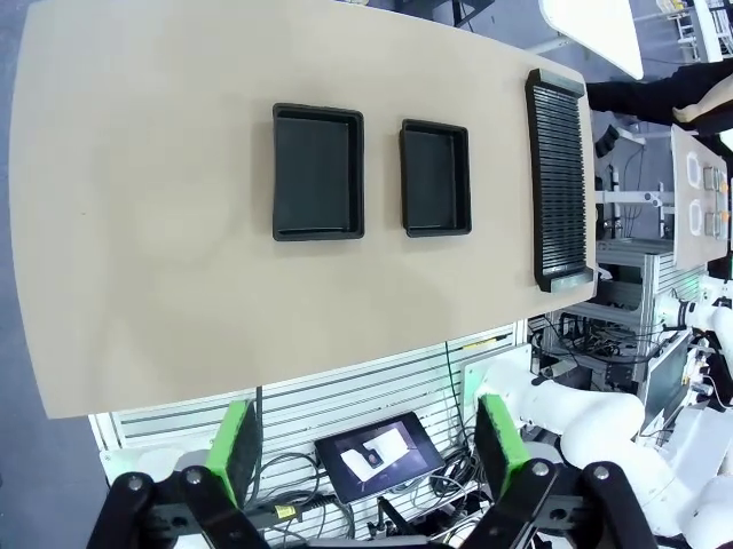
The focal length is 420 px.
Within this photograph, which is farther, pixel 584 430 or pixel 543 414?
pixel 543 414

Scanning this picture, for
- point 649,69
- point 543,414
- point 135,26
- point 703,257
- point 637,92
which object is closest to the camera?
point 135,26

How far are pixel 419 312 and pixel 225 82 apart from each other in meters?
0.486

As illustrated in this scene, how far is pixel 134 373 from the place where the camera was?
499 mm

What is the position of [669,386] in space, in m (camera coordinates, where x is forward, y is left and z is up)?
(1.678, -1.559, -0.545)

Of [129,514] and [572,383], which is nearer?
[129,514]

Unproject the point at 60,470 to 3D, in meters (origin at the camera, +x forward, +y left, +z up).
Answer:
(1.132, 1.157, -0.720)

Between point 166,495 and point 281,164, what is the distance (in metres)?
0.523

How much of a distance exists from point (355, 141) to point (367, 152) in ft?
0.122

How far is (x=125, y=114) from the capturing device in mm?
449

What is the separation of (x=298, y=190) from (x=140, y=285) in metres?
0.259

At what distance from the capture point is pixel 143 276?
49.3cm

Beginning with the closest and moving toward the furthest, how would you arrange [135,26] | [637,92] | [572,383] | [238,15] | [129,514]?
[129,514], [135,26], [238,15], [637,92], [572,383]

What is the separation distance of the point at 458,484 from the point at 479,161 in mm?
823

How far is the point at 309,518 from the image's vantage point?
32.08 inches

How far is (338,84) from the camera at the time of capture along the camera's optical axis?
0.586 metres

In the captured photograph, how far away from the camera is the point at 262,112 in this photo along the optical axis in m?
0.540

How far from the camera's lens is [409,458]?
0.814 m

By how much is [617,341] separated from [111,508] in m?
2.780

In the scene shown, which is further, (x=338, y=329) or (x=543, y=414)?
(x=543, y=414)

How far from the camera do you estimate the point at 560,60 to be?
2155 millimetres

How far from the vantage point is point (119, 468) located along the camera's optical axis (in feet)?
1.967

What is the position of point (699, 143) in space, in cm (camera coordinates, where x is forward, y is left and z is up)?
(143.0, -158.2, 65.1)
